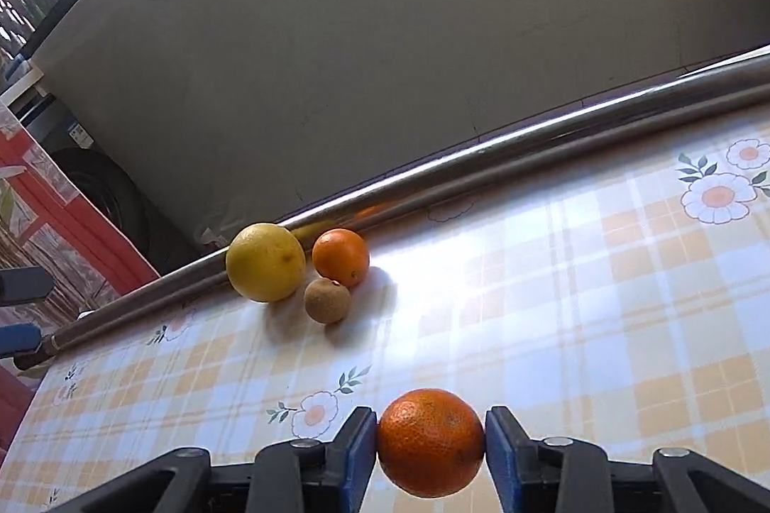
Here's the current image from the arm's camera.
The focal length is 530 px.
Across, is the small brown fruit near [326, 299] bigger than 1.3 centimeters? yes
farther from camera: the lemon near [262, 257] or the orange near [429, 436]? The lemon is more distant.
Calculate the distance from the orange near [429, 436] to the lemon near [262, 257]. It's about 24.7 centimeters.
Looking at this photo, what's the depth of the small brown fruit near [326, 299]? The small brown fruit near [326, 299] sits about 30.7 centimeters away.
